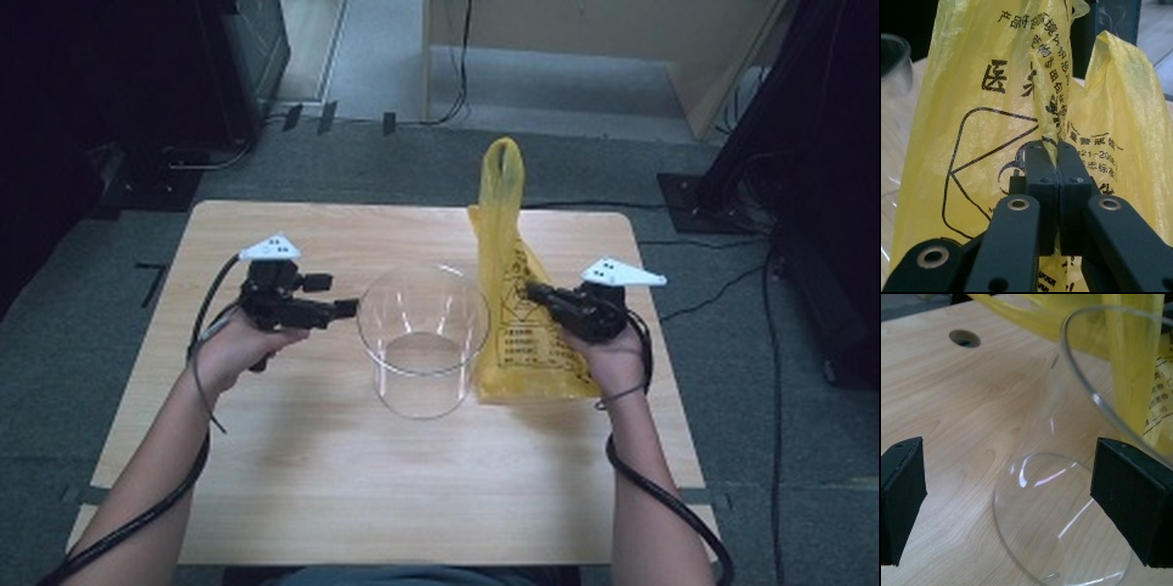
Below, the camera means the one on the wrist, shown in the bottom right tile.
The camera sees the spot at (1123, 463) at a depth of 9.1 cm.
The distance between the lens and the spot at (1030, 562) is 21.6 cm.
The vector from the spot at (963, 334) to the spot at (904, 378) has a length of 14.5 cm.
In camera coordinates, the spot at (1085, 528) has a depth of 25.9 cm.
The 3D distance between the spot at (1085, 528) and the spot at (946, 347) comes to 29.1 cm.
